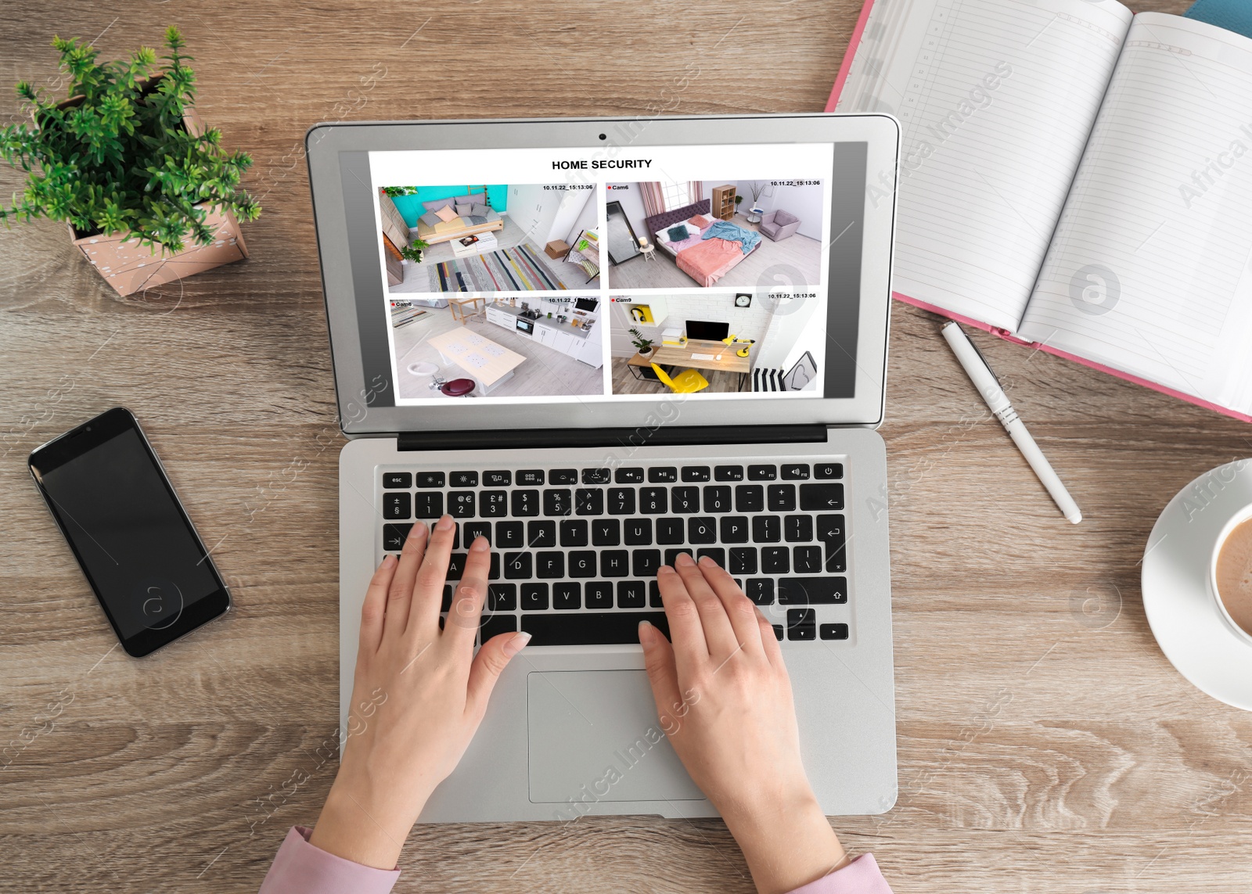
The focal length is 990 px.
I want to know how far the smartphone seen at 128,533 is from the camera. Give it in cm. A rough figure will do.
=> 58 centimetres.
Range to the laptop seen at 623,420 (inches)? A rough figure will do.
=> Approximately 23 inches.
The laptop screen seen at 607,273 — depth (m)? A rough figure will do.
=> It's 0.55 metres away.
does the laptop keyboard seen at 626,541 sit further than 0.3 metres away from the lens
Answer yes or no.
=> Yes.
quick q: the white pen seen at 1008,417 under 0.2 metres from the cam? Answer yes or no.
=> No.
